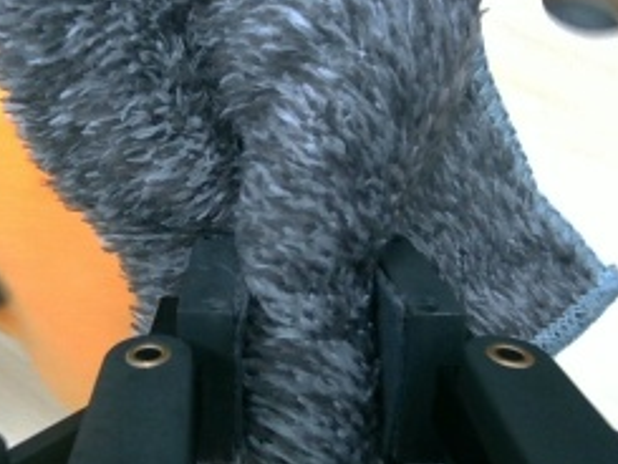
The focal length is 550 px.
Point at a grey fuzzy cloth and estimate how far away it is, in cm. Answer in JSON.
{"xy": [238, 69], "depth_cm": 8.3}
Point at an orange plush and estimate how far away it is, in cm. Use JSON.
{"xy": [8, 225], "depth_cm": 14.8}
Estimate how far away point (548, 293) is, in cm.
11.7
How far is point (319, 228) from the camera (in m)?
0.08
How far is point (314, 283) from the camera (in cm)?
8.2
